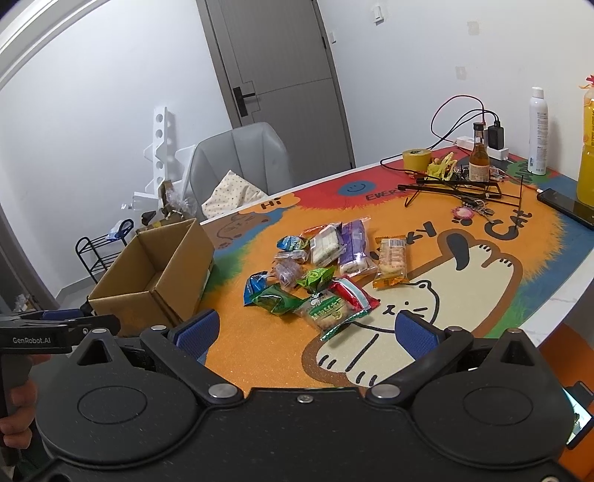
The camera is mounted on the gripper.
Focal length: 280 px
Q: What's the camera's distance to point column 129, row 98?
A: ~1.58 m
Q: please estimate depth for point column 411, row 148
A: ~1.35 m
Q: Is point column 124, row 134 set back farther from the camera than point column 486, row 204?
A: yes
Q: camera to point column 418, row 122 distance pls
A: ~1.19 m
